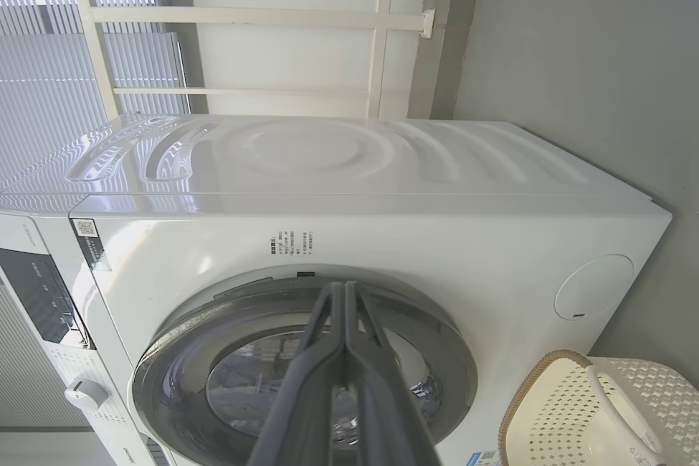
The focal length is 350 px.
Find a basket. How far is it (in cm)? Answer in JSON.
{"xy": [626, 422], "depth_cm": 32.0}
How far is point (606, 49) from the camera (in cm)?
47.5
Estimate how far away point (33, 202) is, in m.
0.356
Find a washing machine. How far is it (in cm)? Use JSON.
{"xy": [376, 193], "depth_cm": 38.3}
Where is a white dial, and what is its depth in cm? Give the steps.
Location: (85, 394)
Edge pixels: (70, 383), (102, 405)
Apparent span = √((102 - 70)² + (405 - 383)²) = 39 px
True span ≈ 5.2 cm
Distance from the camera = focal length × true span / apparent span = 350 × 5.2 / 39 = 46.7 cm
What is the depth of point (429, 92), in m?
0.922
